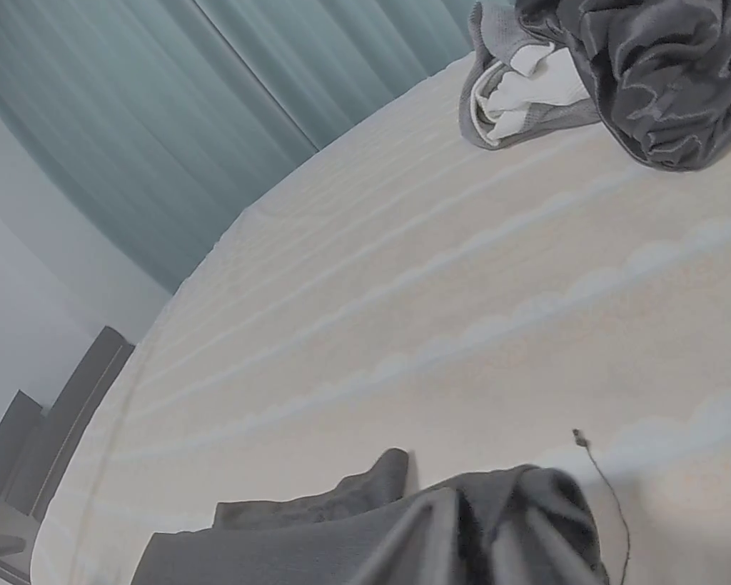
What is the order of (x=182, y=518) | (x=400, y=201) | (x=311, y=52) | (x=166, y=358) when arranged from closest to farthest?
(x=182, y=518), (x=400, y=201), (x=166, y=358), (x=311, y=52)

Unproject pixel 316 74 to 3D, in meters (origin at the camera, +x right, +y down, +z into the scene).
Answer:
(-0.234, -0.883, 1.422)

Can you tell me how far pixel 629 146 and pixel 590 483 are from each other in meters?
0.186

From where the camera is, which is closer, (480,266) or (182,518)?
(480,266)

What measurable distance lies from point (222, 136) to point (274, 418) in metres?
1.771

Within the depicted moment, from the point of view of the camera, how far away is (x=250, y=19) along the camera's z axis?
1313 millimetres

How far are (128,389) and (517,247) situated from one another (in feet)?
2.749

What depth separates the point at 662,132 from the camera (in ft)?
0.472

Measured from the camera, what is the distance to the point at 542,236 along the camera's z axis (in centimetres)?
18.9

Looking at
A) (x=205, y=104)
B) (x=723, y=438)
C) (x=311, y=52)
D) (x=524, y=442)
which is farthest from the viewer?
(x=205, y=104)

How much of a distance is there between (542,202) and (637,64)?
10.1 centimetres

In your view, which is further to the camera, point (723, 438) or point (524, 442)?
point (524, 442)

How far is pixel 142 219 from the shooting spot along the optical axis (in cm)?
216.4

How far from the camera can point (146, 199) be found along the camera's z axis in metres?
2.048

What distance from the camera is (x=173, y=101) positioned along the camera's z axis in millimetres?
1616

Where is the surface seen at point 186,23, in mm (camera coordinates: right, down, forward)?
(-824, -1121, 1356)

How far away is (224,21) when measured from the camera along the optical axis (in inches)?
52.48

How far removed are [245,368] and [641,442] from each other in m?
0.334

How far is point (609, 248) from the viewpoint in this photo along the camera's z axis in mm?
149

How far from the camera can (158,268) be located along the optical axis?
2.425 m

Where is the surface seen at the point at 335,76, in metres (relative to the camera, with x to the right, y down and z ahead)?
(-0.153, -0.871, 1.409)

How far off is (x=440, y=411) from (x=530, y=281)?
0.259ft

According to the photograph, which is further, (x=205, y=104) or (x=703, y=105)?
(x=205, y=104)
